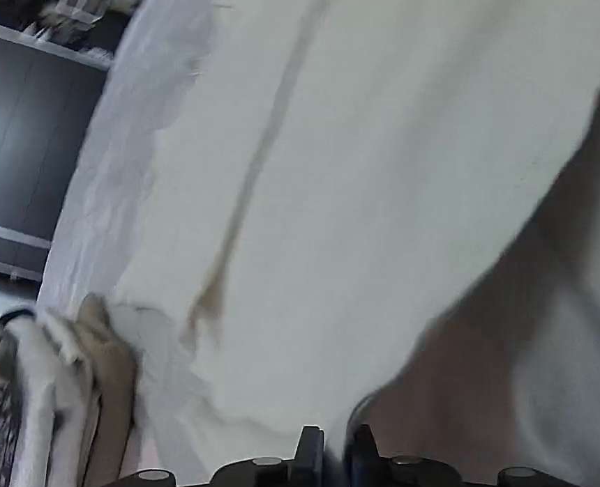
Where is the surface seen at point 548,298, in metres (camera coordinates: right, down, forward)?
(0.079, 0.016, 0.152)

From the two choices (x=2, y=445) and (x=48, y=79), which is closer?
(x=2, y=445)

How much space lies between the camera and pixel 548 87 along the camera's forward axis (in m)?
0.167

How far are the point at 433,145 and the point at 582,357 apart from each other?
0.102 meters

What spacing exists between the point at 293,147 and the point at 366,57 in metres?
0.068

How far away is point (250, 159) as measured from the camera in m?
0.344

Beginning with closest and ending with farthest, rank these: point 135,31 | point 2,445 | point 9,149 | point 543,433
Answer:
point 543,433 < point 2,445 < point 135,31 < point 9,149

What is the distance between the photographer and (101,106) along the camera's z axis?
1.436 m

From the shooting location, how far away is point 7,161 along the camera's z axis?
2.136 metres

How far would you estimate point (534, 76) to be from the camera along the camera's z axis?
0.570 feet

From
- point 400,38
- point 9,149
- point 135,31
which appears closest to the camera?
point 400,38

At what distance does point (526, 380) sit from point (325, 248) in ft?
0.361

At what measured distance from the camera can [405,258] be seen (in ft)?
0.621

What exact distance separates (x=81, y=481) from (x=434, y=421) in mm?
324

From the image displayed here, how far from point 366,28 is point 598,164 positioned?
0.543 feet

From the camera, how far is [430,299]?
171 millimetres

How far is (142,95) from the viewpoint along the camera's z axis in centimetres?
85.9

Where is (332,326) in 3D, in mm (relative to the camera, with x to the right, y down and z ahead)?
(13, 33, 209)

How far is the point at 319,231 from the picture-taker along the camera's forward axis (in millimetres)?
244

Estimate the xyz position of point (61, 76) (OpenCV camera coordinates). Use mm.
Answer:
(-1131, -821, 2216)

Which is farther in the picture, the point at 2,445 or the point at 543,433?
the point at 2,445

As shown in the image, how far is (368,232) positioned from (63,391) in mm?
271

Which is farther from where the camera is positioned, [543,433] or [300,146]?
[300,146]
